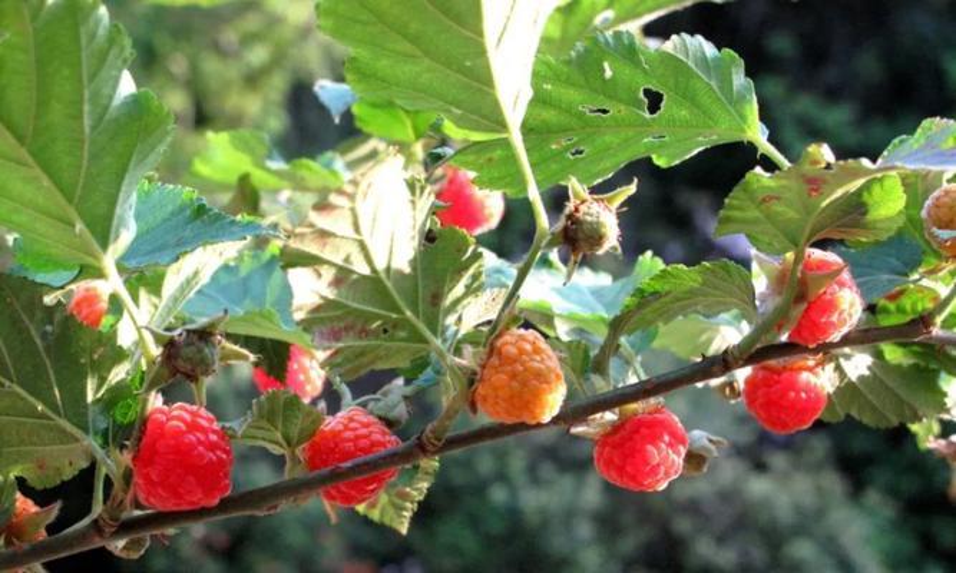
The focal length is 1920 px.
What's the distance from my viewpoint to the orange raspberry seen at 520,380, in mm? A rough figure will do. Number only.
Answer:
278
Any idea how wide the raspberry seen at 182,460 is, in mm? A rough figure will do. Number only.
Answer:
16
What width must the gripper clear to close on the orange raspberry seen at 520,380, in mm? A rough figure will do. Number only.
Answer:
14
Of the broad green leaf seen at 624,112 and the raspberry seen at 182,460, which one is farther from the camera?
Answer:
broad green leaf
